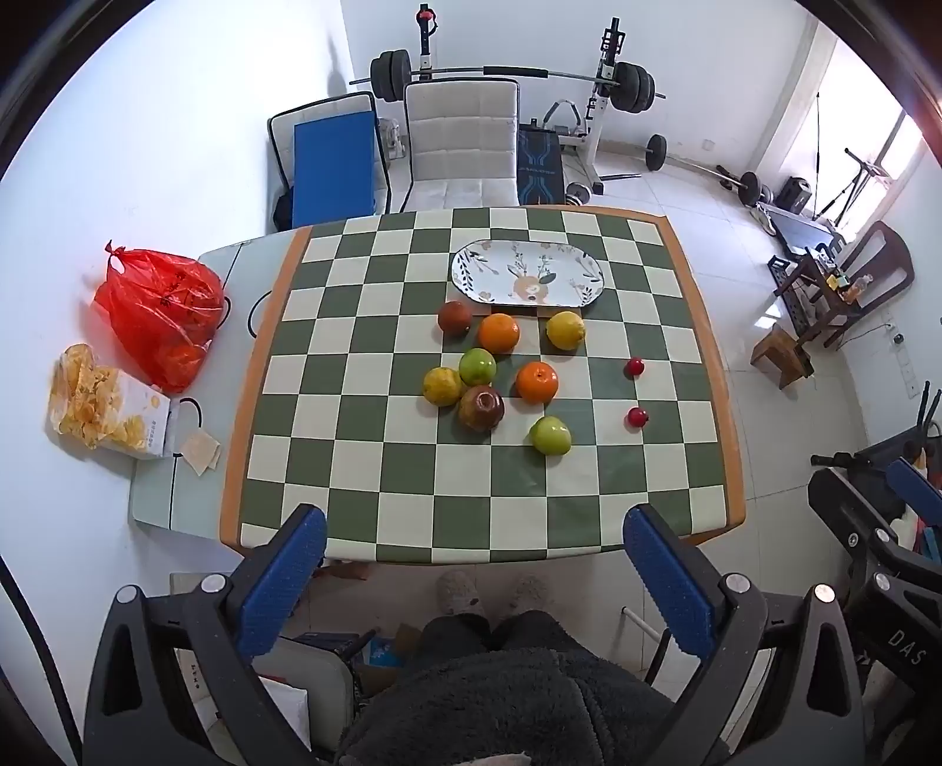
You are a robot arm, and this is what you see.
Q: In a largest-first ranking, would it be wrong to place the oval floral plate near (501, 272) behind the yellow fruit near (564, 328)?
A: Yes
Q: If both were equally far from the lens, would the oval floral plate near (501, 272) block more of the view behind it than the yellow fruit near (564, 328)?
A: Yes
